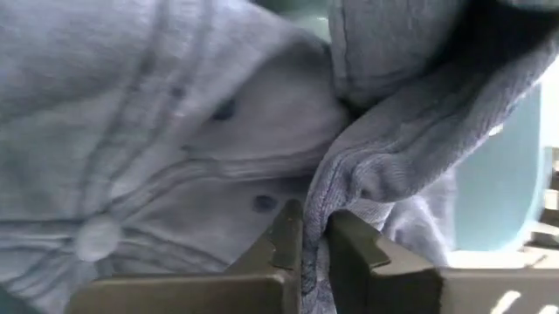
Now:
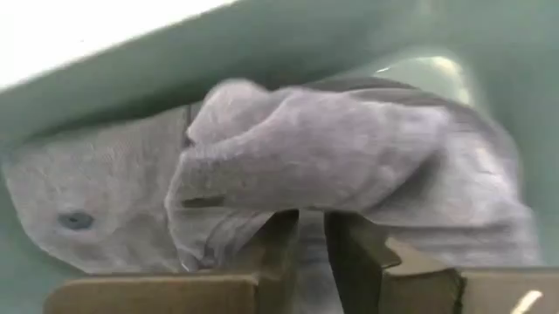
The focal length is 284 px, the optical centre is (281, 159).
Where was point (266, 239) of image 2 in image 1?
on the gripper
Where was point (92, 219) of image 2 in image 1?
out of view
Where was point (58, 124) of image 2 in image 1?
out of view
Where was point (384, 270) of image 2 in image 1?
on the gripper
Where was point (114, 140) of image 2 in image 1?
out of view
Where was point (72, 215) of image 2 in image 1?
out of view
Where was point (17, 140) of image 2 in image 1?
out of view
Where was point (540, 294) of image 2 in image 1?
on the gripper
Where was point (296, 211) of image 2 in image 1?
on the gripper
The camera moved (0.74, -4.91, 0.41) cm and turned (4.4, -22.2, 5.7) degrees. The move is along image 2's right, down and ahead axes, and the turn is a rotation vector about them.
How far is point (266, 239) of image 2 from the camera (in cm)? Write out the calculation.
Same point in image 1: it moves with the camera, so can't triangulate
Depth ≈ 7.3 cm
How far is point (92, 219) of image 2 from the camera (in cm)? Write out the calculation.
Same point in image 1: out of view, so can't triangulate
Depth ≈ 18.3 cm
